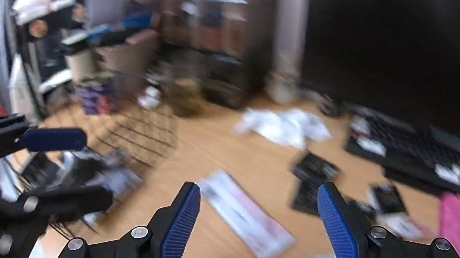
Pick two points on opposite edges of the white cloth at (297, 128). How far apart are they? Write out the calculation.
Real span ≈ 17.7 cm
Opposite edges: (242, 114), (331, 137)
Span in pixels = √((331 - 242)² + (137 - 114)²) = 92 px
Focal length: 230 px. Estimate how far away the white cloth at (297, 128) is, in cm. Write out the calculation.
Depth = focal length · real span / span in pixels = 230 · 17.7 / 92 = 44.2 cm
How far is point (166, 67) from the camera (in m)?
0.390
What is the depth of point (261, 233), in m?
0.258
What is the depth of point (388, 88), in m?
0.302
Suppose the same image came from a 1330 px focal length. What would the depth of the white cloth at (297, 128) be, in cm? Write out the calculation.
Depth = focal length · real span / span in pixels = 1330 · 17.7 / 92 = 255.9 cm
